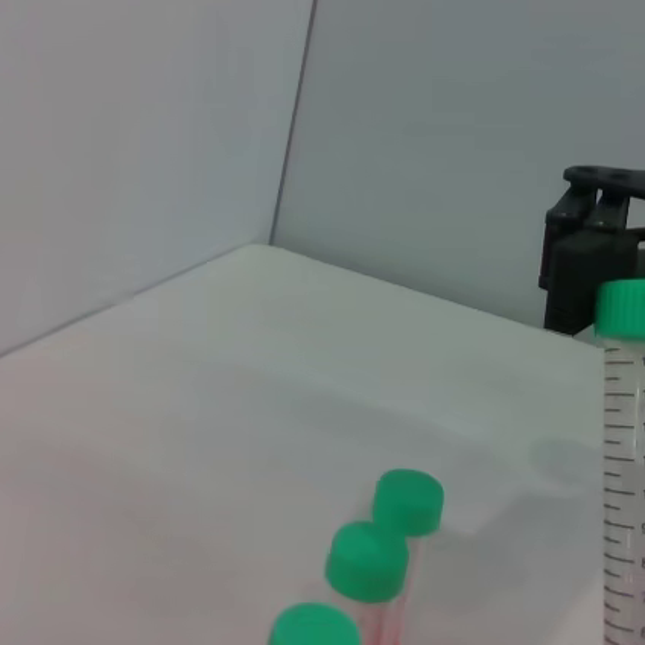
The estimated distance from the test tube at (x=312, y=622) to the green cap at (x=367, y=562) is 3.0 centimetres.
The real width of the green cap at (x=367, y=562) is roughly 2.0 centimetres.
